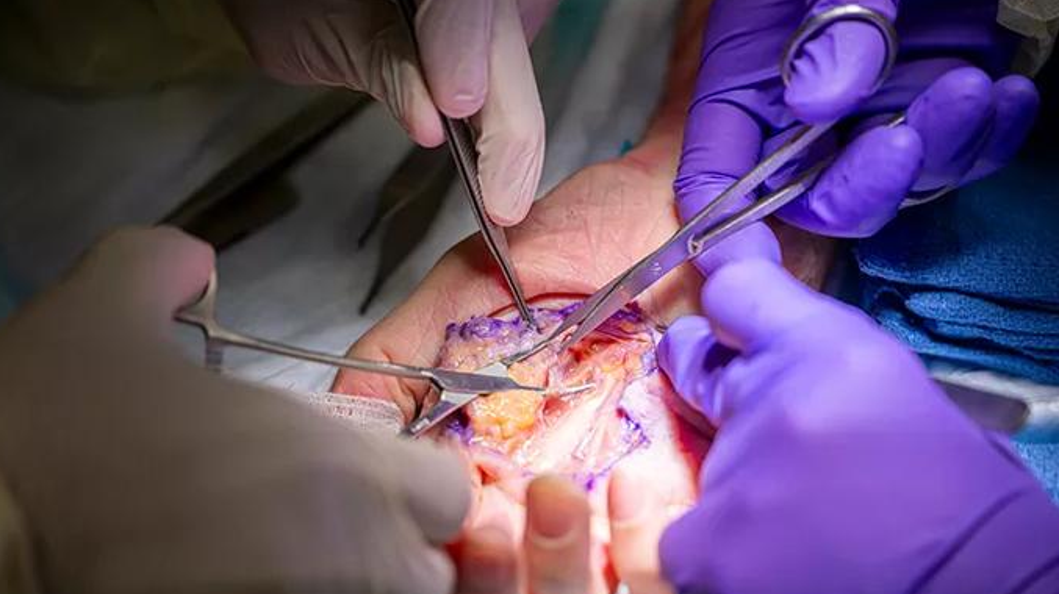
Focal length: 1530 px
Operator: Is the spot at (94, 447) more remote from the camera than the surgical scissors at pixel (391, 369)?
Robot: no
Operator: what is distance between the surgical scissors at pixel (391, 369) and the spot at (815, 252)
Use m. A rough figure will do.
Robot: 0.19
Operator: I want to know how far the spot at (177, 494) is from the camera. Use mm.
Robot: 360
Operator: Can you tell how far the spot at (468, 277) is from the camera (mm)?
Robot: 541
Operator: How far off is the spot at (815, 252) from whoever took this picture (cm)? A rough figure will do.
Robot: 54
